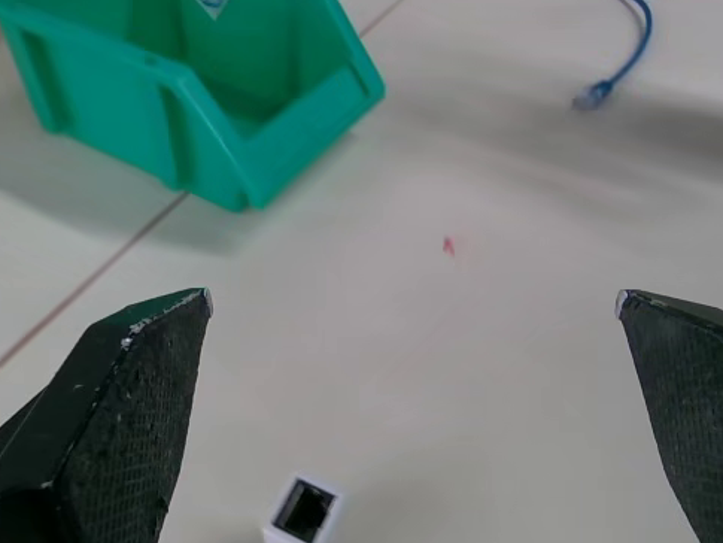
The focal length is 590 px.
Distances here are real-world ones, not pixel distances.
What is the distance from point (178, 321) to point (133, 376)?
0.058ft

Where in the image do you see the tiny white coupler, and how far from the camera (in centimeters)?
[301, 527], 16.6 centimeters

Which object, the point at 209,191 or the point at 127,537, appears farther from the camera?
the point at 209,191

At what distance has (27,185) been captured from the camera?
0.29 m

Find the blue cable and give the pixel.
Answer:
(641, 48)

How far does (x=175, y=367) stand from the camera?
8.5 cm

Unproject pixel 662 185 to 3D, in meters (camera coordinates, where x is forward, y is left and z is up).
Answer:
(0.322, -0.165, 0.047)

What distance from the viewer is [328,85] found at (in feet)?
0.97

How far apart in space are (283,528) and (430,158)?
8.72 inches

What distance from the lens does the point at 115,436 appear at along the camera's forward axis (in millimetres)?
66

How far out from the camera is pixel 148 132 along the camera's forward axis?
0.28 metres

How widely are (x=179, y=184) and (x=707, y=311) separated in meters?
0.24

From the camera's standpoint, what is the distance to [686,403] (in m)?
0.08

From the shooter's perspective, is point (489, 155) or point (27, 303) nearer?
point (27, 303)

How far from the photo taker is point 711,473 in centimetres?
7.6

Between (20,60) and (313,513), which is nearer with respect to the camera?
(313,513)

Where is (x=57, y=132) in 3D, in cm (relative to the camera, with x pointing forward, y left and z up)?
(31.3, 16.4, 7.5)

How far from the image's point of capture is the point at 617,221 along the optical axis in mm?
300

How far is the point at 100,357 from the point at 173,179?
0.22 meters
